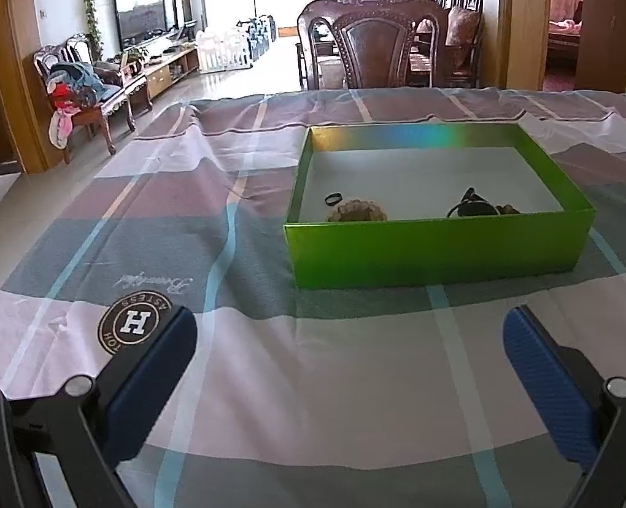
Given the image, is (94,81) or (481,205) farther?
(94,81)

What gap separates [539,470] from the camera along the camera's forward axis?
184mm

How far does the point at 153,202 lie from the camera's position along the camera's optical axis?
1.602ft

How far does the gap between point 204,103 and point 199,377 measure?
2.317 feet

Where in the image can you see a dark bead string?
(477,207)

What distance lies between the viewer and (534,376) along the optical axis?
87mm

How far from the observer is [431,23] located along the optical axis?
0.920 meters

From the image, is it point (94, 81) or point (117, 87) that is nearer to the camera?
point (94, 81)

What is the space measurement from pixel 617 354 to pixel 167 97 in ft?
14.318

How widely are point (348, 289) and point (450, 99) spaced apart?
579mm

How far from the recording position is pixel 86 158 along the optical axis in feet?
8.771

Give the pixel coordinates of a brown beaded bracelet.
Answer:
[358,213]

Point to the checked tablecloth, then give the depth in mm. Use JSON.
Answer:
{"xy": [324, 400], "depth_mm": 256}

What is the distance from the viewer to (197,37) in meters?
4.344

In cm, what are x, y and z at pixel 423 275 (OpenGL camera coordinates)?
(9.6, -2.0, -32.0)

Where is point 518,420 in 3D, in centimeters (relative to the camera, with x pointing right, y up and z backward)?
(13.7, -12.2, -21.6)

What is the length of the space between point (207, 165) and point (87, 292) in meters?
0.259

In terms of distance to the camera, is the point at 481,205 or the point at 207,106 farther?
the point at 207,106

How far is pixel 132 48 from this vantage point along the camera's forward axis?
3311 mm

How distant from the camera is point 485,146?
438 millimetres

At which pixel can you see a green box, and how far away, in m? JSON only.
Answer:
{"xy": [440, 250], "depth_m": 0.299}
